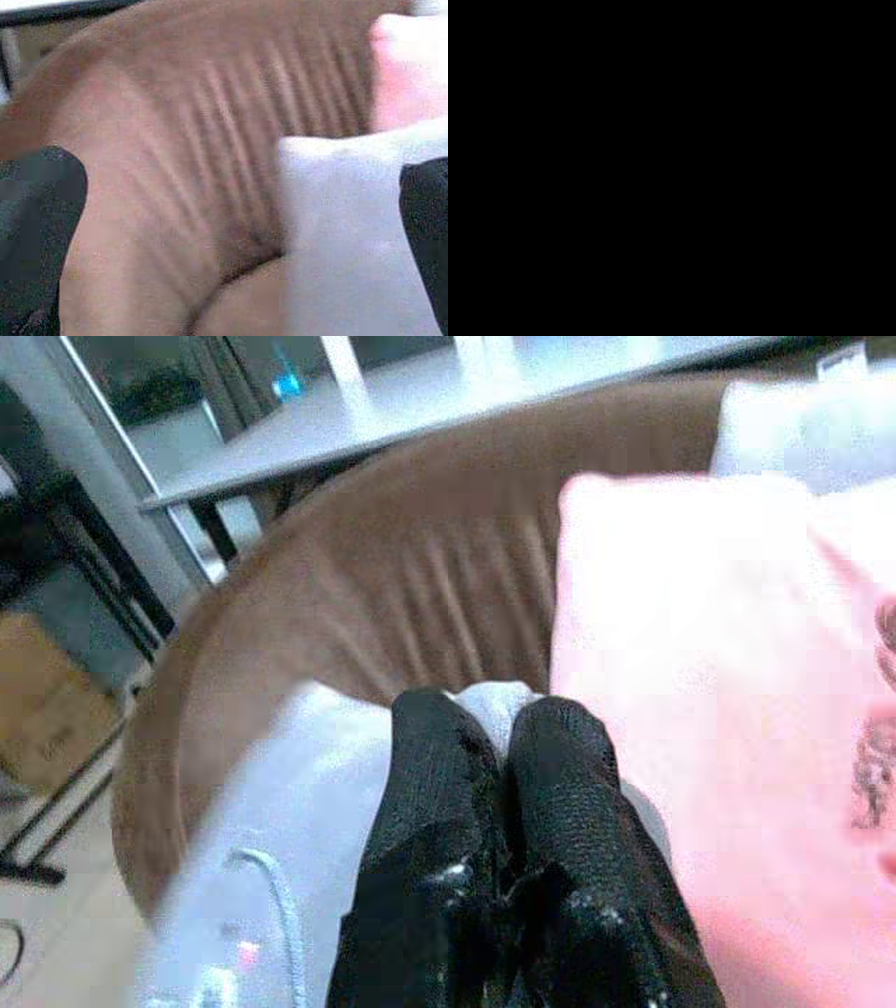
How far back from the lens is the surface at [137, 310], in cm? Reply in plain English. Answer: 50.1cm or so.
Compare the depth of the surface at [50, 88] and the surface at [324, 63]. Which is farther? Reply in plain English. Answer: The surface at [324, 63], it's more distant.
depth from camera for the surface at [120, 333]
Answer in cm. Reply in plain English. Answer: Approximately 46.3cm.
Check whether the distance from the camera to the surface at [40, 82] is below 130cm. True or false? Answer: True.
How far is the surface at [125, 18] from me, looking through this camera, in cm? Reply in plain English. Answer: About 64.4cm from the camera.
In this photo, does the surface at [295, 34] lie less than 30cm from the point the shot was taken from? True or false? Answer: False.
